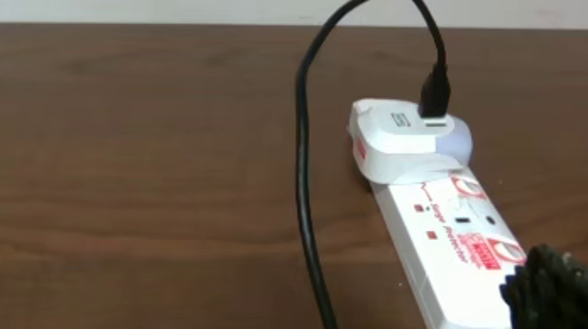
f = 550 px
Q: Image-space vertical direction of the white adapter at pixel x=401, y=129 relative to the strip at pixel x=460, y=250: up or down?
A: up
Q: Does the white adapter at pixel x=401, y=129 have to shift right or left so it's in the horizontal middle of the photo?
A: left
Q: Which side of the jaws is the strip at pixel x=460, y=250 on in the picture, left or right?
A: right
